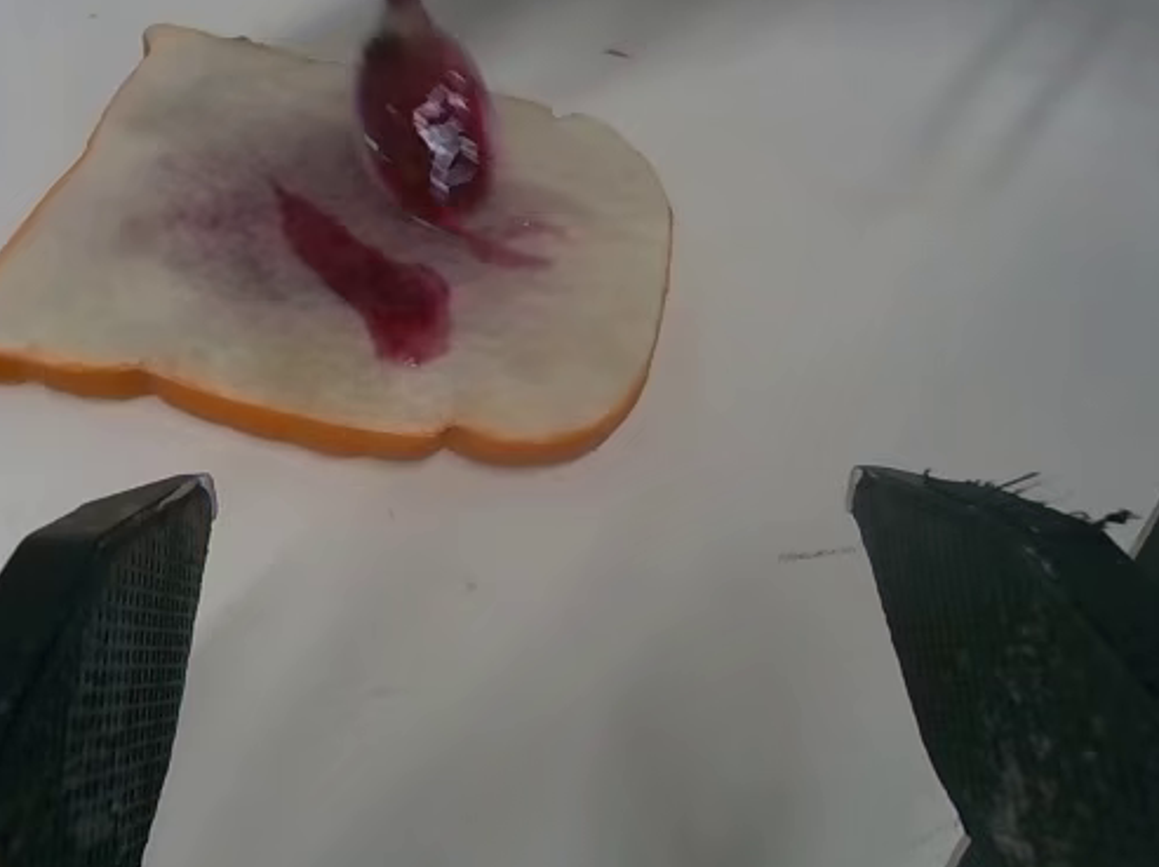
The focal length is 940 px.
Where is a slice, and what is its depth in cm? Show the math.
Position in the image: (219, 266)
Edge pixels: (48, 195), (657, 324)
Size in pixels = √((657 − 48)² + (324 − 195)²) = 623 px
Real size ≈ 12.6 cm
Distance = focal length × real size ÷ size in pixels = 940 × 12.6 ÷ 623 = 19.0 cm
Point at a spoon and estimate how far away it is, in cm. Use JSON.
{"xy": [419, 90], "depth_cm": 17.8}
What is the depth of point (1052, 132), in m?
0.234
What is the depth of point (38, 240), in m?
0.183
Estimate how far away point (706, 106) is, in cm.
23.2
